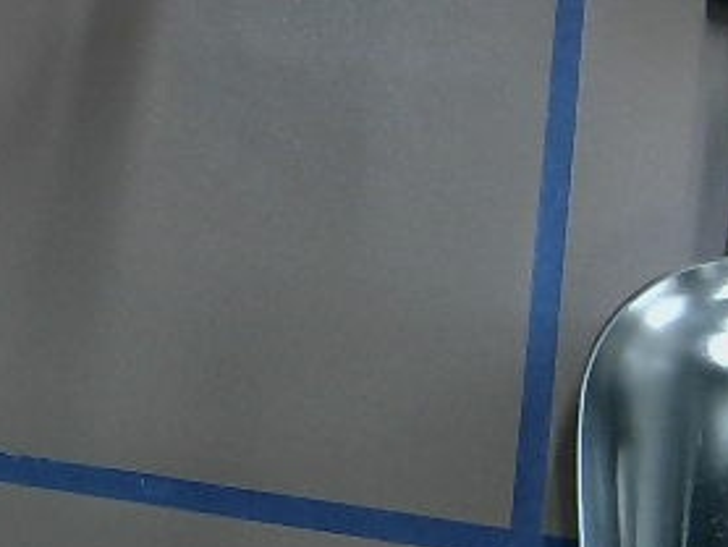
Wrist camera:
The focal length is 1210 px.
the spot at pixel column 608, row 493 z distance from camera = 0.40 meters
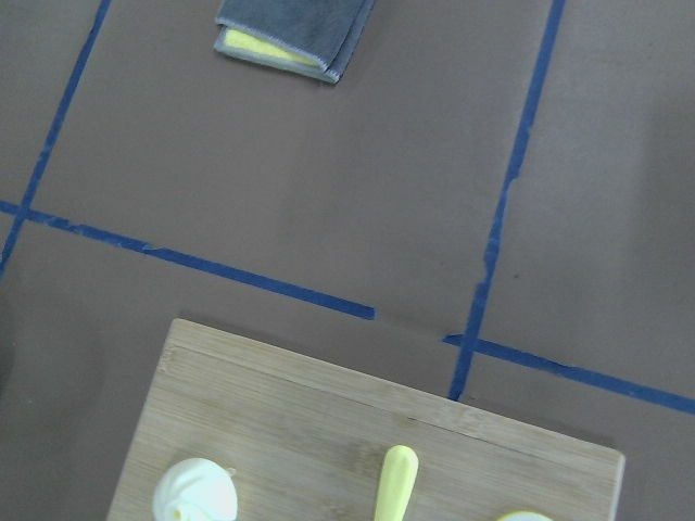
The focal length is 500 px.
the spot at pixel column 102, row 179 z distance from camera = 0.44 meters
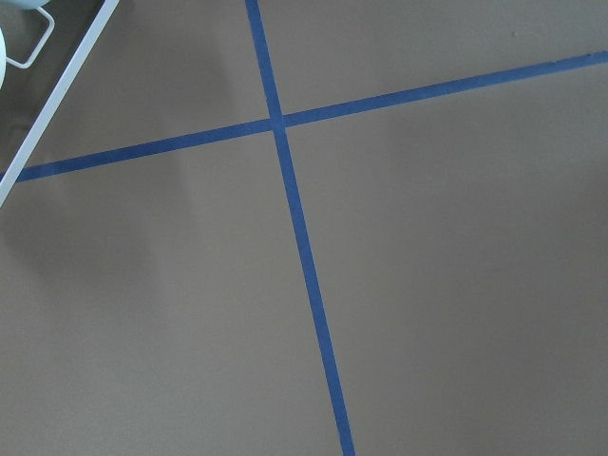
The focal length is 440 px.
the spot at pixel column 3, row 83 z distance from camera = 0.34 meters
